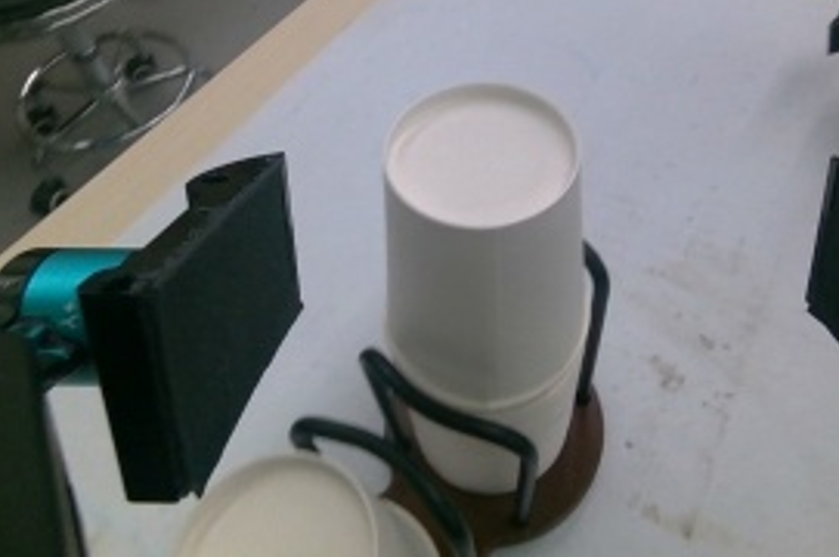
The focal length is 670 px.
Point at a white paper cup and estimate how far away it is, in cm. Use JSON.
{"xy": [484, 202], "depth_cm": 17.6}
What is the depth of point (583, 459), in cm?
31.7
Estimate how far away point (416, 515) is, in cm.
30.3
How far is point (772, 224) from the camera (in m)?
0.42
